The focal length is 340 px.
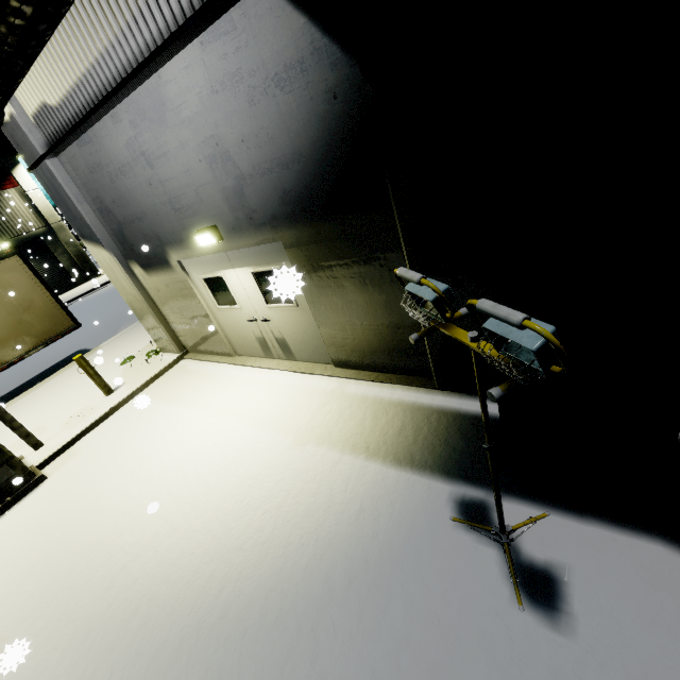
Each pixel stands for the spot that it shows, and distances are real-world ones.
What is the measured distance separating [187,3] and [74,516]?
282 inches

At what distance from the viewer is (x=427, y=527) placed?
3492 millimetres

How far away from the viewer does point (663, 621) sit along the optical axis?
8.00ft

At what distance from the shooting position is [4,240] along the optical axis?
2488 centimetres

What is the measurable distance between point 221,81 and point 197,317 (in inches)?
195

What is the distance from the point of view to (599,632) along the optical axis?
2.49m

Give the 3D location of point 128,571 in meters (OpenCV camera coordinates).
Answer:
(-2.63, 2.87, 4.22)

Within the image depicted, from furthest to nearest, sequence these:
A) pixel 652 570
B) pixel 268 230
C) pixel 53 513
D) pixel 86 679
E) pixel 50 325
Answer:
pixel 50 325 → pixel 53 513 → pixel 268 230 → pixel 86 679 → pixel 652 570

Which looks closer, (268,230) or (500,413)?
(500,413)

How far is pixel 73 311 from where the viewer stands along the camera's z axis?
21.0 metres

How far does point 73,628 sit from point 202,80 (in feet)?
21.7

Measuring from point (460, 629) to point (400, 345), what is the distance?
3.35 metres

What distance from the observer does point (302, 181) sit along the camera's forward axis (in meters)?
4.38

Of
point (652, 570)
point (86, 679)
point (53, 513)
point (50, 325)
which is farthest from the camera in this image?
point (50, 325)

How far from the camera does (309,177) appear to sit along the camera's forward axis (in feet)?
14.1

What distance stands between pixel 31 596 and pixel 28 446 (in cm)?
440

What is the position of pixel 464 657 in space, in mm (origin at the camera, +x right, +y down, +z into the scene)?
(961, 2441, 2617)

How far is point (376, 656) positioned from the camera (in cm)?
278

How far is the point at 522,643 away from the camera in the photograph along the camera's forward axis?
101 inches

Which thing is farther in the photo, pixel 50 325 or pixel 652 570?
pixel 50 325

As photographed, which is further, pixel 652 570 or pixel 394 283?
pixel 394 283

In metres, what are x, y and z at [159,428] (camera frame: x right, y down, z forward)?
(-3.54, 1.74, 6.68)

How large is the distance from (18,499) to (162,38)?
7.82 m
